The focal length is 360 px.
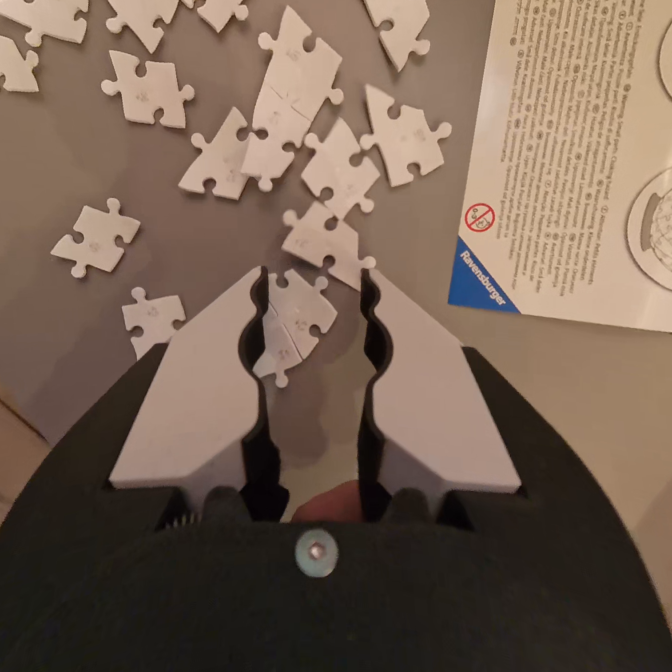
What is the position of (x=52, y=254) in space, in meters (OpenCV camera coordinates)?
(-0.131, -0.039, 0.154)

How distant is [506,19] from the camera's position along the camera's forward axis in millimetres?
136

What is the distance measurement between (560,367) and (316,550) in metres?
0.147

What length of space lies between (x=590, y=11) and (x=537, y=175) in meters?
0.063

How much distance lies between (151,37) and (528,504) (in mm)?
200

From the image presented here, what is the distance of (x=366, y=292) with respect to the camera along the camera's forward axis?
126 mm

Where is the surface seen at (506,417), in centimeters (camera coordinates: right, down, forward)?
(3.5, 1.6, 7.9)

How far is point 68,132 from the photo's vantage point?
0.472ft

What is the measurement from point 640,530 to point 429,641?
184 mm

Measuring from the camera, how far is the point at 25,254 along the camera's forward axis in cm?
15.4

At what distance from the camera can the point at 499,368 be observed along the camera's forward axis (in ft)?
0.533

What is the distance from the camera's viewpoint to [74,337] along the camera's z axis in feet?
0.530

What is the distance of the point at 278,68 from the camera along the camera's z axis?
0.447ft

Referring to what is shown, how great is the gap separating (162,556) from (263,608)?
15 mm

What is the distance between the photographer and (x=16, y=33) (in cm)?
13.6

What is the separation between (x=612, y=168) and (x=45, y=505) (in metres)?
0.205

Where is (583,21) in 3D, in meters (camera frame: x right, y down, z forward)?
(0.096, -0.125, 0.136)

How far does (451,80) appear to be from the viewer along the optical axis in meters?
0.140
